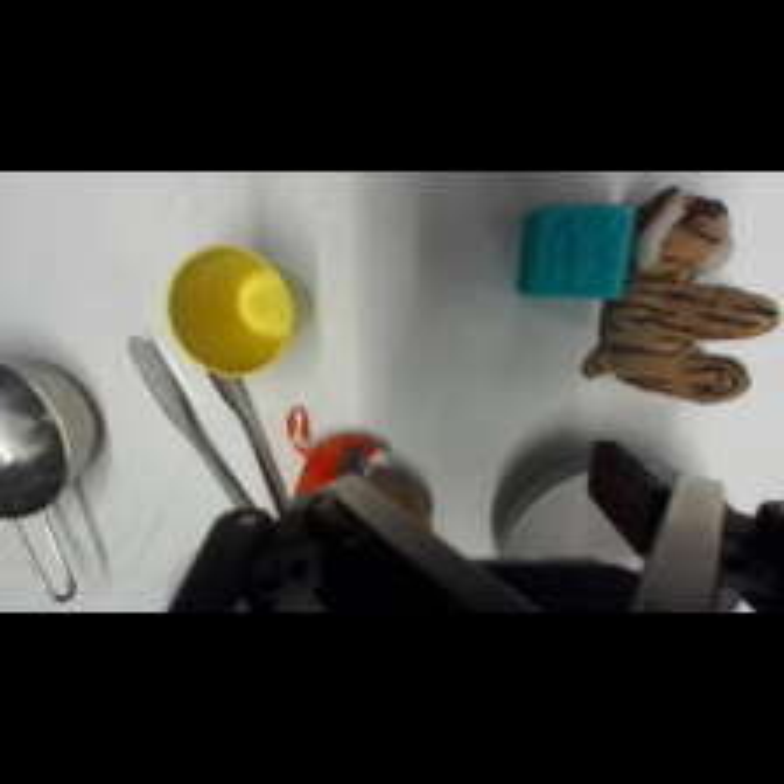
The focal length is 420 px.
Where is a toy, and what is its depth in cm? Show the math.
Location: (649, 337)
Opposite edges: (664, 392), (727, 214)
Apparent span = √((727 − 664)² + (392 − 214)²) = 189 px
True span ≈ 11.2 cm
Distance = focal length × true span ÷ apparent span = 420 × 11.2 ÷ 189 = 24.9 cm
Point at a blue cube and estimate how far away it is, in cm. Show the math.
Location: (568, 250)
Opposite edges: (573, 294), (578, 206)
Apparent span = √((578 − 573)² + (294 − 206)²) = 88 px
True span ≈ 5.2 cm
Distance = focal length × true span ÷ apparent span = 420 × 5.2 ÷ 88 = 24.8 cm
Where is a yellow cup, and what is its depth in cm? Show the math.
Location: (229, 309)
Opposite edges: (176, 274), (284, 346)
Apparent span = √((284 − 176)² + (346 − 274)²) = 130 px
True span ≈ 8.9 cm
Distance = focal length × true span ÷ apparent span = 420 × 8.9 ÷ 130 = 28.8 cm
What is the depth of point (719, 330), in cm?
24.8
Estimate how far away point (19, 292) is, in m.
0.338
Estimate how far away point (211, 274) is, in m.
0.282
